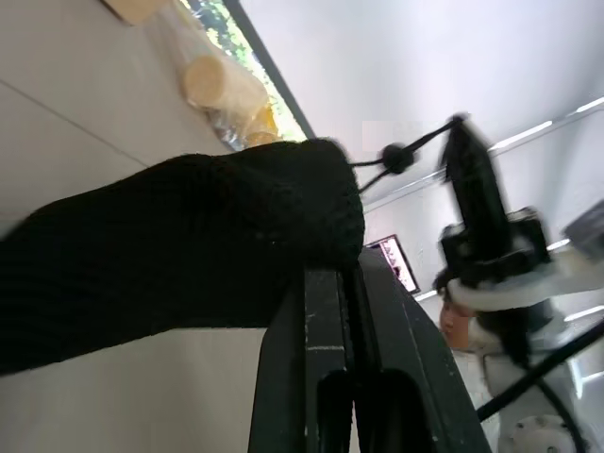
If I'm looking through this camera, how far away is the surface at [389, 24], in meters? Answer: It's about 0.840 m away.
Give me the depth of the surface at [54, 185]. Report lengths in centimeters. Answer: It's about 18.4 cm away.
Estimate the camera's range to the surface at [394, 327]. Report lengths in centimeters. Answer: 6.5 cm, roughly.
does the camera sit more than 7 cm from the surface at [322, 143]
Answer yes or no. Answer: yes
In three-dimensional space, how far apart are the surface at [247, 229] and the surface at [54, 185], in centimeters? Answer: ~14.9 cm
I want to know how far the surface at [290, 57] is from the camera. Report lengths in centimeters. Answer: I'd say 84.6 cm.
